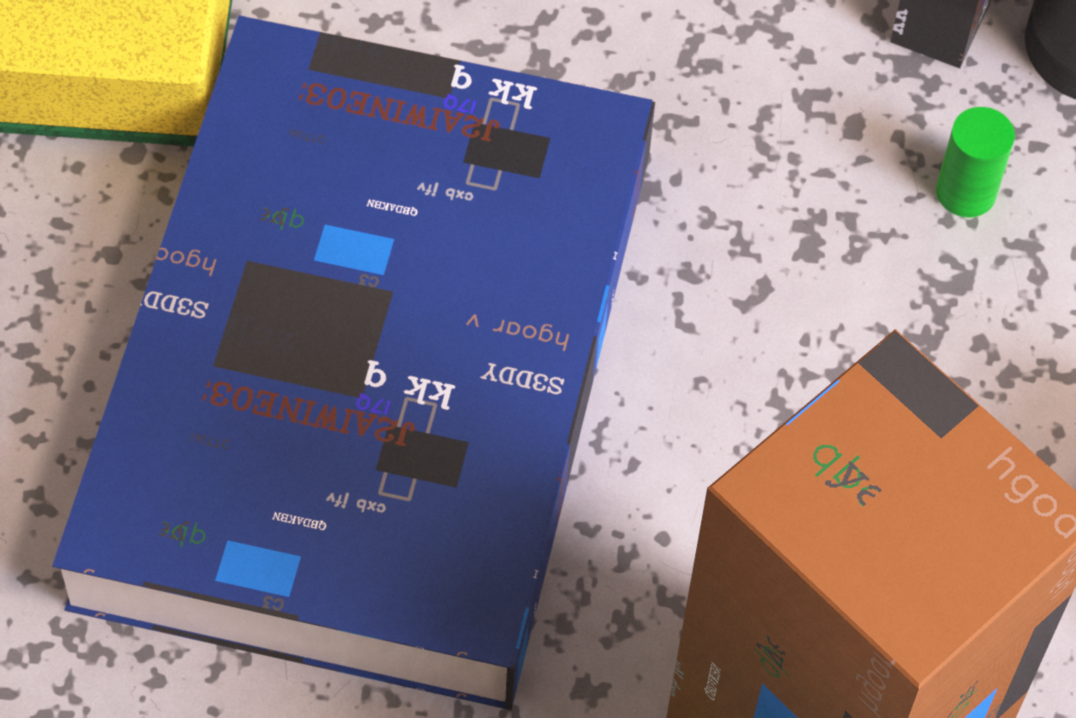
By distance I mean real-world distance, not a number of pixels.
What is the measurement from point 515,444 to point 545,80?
13.6cm

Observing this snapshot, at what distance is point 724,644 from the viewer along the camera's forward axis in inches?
30.82

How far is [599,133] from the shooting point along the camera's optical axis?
0.968 meters

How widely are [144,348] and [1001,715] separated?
293 millimetres

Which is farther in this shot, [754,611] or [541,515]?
[541,515]

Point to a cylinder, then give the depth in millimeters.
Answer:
(975, 161), 966 millimeters

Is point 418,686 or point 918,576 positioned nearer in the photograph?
point 918,576

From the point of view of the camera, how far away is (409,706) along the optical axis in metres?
0.905

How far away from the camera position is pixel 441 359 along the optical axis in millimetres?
926

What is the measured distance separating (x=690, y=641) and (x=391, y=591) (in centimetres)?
12.1

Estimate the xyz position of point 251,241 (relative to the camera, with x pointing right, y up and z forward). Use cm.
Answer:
(-9.2, 3.8, 94.5)

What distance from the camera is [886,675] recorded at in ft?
2.332

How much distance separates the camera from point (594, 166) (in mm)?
962

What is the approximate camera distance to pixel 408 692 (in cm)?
90.7

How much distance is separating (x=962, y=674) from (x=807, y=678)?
1.69 inches

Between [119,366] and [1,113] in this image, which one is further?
[1,113]

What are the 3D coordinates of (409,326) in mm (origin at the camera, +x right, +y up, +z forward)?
(-41, 10, 931)

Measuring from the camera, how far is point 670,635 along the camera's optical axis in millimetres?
919
